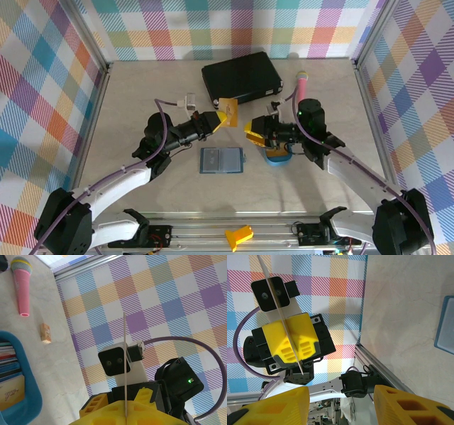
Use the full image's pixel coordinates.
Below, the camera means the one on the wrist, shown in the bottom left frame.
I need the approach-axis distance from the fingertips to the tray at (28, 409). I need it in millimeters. 181
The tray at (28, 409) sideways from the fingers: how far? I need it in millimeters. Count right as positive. -213
